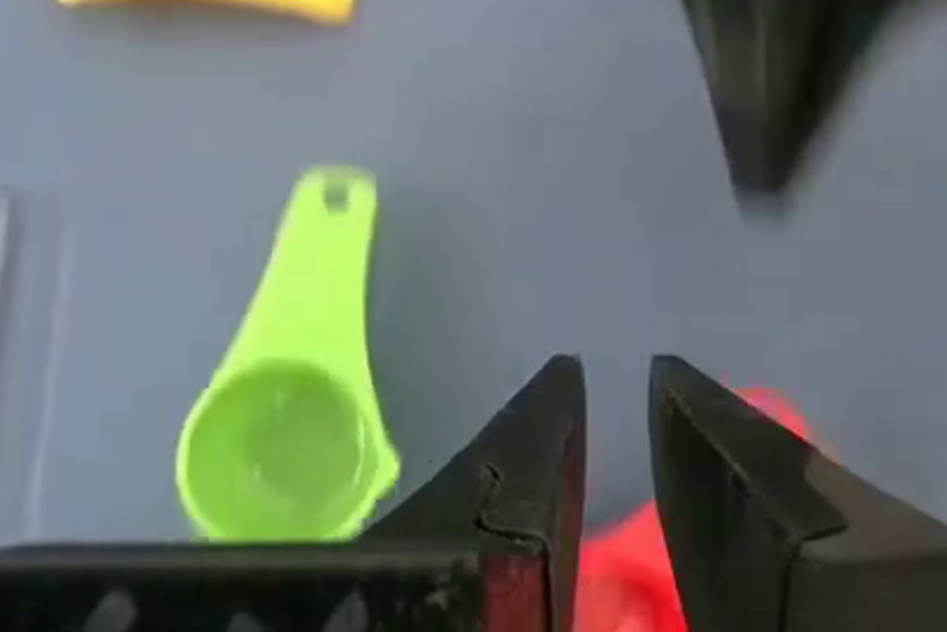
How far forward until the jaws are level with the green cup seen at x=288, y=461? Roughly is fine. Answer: About 12 cm.
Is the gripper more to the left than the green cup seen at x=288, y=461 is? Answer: No.
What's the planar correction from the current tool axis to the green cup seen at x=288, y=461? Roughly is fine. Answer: Left: 10 cm; down: 10 cm.
